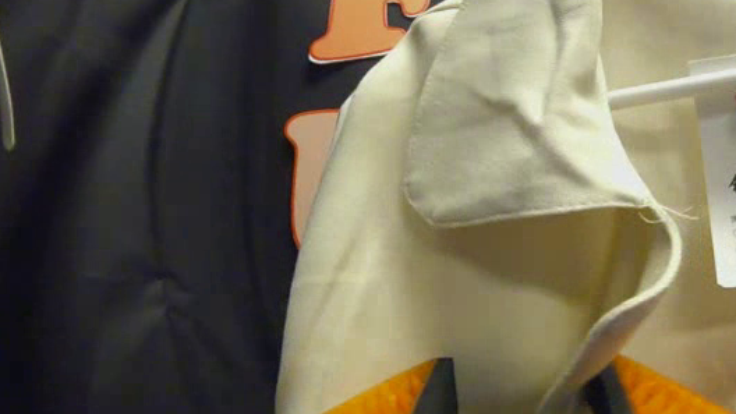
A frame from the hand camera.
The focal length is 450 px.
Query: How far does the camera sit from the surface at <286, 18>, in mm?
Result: I'd estimate 814 mm.
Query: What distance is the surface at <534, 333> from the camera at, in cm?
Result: 11.9 cm, roughly.
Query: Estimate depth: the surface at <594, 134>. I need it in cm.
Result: Looks like 10.2 cm.
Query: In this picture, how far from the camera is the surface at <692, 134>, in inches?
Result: Approximately 4.6 in.
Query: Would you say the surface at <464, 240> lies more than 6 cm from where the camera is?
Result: Yes.
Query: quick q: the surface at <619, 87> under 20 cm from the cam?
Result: Yes.
